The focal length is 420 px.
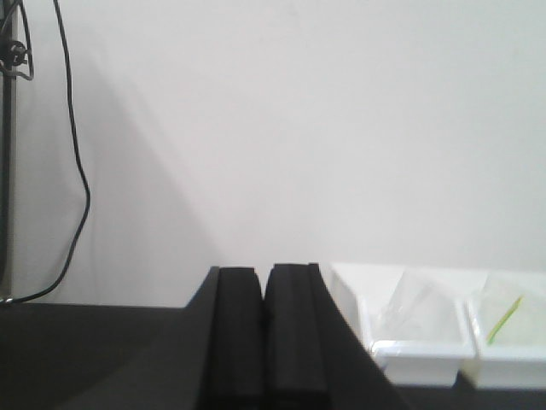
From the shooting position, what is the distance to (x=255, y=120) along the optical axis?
81.8 centimetres

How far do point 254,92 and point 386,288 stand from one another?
447 mm

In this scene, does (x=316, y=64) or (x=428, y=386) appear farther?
(x=316, y=64)

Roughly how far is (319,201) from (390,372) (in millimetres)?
346

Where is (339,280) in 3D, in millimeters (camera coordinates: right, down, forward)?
(127, 154, 714)

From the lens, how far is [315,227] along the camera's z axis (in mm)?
839

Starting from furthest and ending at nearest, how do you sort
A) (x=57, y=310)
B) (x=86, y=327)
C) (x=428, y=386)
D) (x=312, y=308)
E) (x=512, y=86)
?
(x=512, y=86), (x=57, y=310), (x=86, y=327), (x=428, y=386), (x=312, y=308)

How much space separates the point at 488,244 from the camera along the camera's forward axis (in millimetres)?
862

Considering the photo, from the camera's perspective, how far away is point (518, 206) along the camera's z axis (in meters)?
0.860

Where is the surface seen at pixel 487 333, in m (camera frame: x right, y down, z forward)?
(0.345, 0.223, 0.659)

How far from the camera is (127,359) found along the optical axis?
2.015 feet

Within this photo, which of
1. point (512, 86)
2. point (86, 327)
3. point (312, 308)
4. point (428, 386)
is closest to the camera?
point (312, 308)

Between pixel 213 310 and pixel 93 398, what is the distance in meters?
0.032

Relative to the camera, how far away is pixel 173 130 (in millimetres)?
811

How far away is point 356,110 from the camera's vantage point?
0.827 metres

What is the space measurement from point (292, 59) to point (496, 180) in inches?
18.77

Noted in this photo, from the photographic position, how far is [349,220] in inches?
33.17

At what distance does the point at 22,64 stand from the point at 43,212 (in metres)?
0.270

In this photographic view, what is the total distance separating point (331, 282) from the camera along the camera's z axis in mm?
779

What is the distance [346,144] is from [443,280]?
31.2 centimetres

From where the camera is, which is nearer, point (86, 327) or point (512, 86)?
point (86, 327)

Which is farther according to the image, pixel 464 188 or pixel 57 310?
pixel 464 188

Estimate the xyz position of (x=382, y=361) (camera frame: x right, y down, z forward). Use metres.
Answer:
(0.159, 0.232, 0.574)
